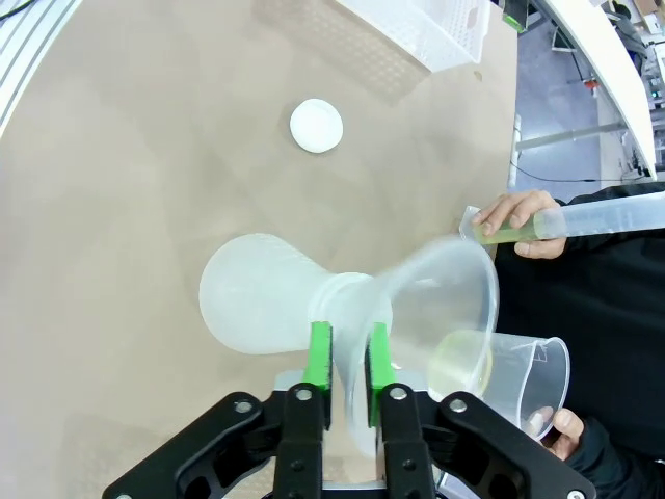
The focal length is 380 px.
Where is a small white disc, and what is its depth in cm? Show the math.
Pixel: (317, 125)
Edge pixels: (296, 107), (335, 146)
Span in the image = √((335 - 296)² + (146 - 107)²) = 55 px
Real span ≈ 5.6 cm
Distance = focal length · real span / span in the image = 380 · 5.6 / 55 = 38.7 cm
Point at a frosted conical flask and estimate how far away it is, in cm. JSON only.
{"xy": [255, 306], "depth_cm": 33.0}
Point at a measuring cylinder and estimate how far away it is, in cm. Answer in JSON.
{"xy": [582, 220], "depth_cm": 31.7}
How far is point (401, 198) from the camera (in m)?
0.417
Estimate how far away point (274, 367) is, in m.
0.339
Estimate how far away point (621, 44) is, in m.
1.170
